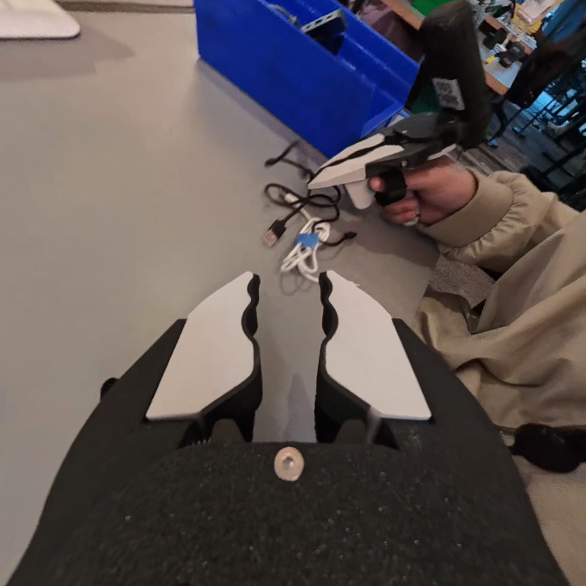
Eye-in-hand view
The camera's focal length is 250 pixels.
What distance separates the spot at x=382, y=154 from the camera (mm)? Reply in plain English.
I'd say 252 mm.
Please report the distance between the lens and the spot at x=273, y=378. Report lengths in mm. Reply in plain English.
Approximately 195 mm.
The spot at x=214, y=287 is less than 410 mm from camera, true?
Yes.
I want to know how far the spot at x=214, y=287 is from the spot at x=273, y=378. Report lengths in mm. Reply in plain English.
They're about 91 mm apart.
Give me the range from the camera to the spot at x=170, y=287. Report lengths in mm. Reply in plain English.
That's 200 mm.
